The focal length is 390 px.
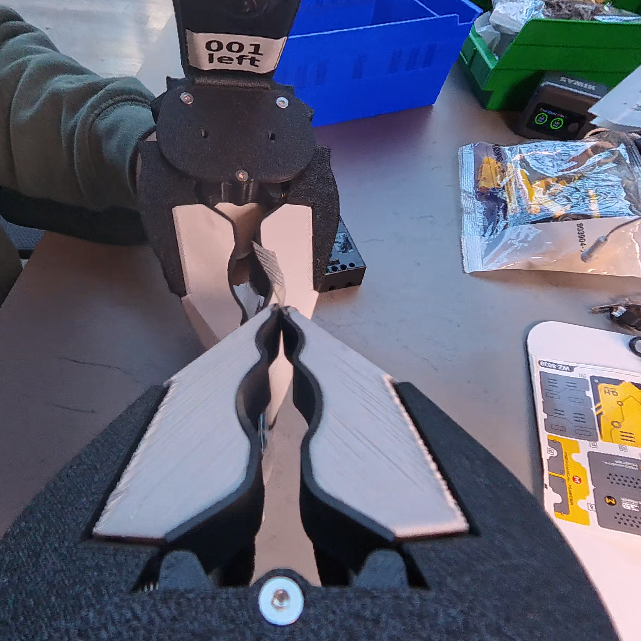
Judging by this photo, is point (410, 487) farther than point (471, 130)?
No

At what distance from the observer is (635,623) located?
229mm

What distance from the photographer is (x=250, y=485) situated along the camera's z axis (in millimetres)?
68

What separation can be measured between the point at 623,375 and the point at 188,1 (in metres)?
0.367

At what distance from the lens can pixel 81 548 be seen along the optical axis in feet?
0.182

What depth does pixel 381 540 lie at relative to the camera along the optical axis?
0.063 metres

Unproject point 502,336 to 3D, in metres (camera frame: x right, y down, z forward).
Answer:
(0.151, 0.017, 0.346)

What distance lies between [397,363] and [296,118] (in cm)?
19.5

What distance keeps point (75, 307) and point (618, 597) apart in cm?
42.5

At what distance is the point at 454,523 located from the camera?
6.5 centimetres

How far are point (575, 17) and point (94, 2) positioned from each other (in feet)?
9.293

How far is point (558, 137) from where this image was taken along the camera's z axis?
1.689 ft

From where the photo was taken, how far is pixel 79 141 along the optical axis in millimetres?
281

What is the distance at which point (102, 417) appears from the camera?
10.26 inches

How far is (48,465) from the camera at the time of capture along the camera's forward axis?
0.777 ft

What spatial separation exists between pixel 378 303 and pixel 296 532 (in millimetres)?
198

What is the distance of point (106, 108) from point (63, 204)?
0.113m

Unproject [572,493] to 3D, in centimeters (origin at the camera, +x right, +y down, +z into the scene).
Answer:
(16.6, 11.8, 26.9)

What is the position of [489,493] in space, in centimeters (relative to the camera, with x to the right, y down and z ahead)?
(3.0, 3.2, 7.1)
